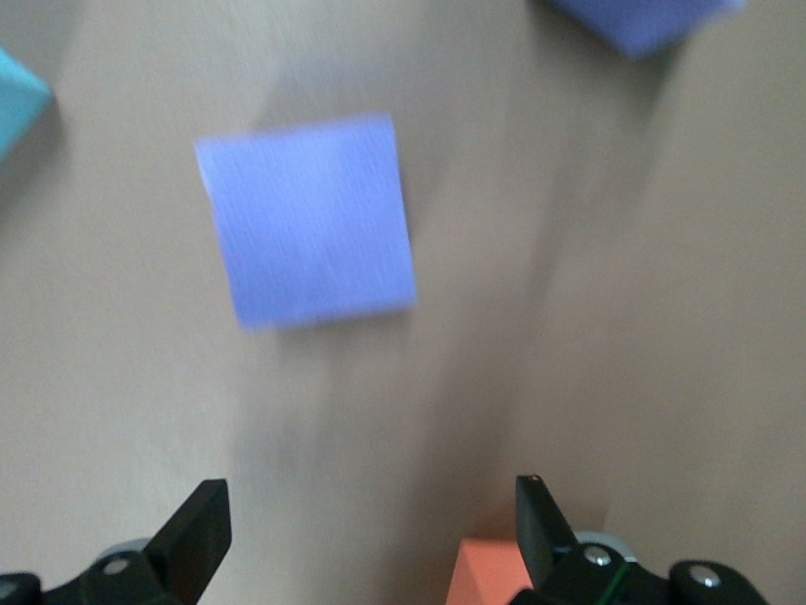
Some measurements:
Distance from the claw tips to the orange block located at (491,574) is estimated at 12.3 centimeters.
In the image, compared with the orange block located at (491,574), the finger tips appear higher.
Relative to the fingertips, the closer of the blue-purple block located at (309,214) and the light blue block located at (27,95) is the blue-purple block.
